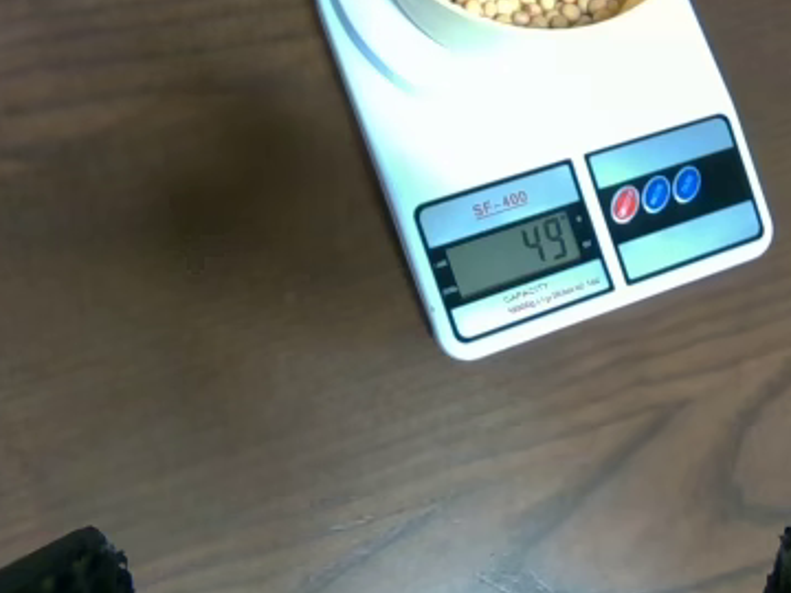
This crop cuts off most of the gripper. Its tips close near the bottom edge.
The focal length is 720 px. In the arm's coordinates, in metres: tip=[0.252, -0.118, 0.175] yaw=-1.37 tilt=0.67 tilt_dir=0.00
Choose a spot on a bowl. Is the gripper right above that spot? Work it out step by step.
Bowl: pixel (462, 31)
Going straight down, the gripper lands at: (376, 511)
Offset right in the image ~ 0.020 m
Offset up in the image ~ 0.157 m
Image right, in the arm's axes = (cos(yaw), sin(yaw)) = (cos(-1.37), sin(-1.37)) = (0.199, -0.980)
Image up, in the arm's axes = (-sin(yaw), cos(yaw)) = (0.980, 0.199)
Move = offset right * image right + offset up * image up = 0.020 * (0.199, -0.980) + 0.157 * (0.980, 0.199) = (0.158, 0.012) m
Target = tip + move = (0.252, -0.118) + (0.158, 0.012) = (0.410, -0.106) m
Distance to move = sqrt(0.158**2 + 0.012**2) = 0.158 m
Lined up (within 0.02 m)? 0.158 >= 0.02, so no
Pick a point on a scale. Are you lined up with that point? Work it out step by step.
Scale: pixel (565, 163)
Going straight down, the gripper lands at: (376, 511)
Offset right in the image ~ 0.068 m
Offset up in the image ~ 0.135 m
Image right, in the arm's axes = (cos(yaw), sin(yaw)) = (cos(-1.37), sin(-1.37)) = (0.199, -0.980)
Image up, in the arm's axes = (-sin(yaw), cos(yaw)) = (0.980, 0.199)
Move = offset right * image right + offset up * image up = 0.068 * (0.199, -0.980) + 0.135 * (0.980, 0.199) = (0.146, -0.040) m
Target = tip + move = (0.252, -0.118) + (0.146, -0.040) = (0.398, -0.158) m
Distance to move = sqrt(0.146**2 + (-0.040)**2) = 0.151 m
Lined up (within 0.02 m)? 0.151 >= 0.02, so no
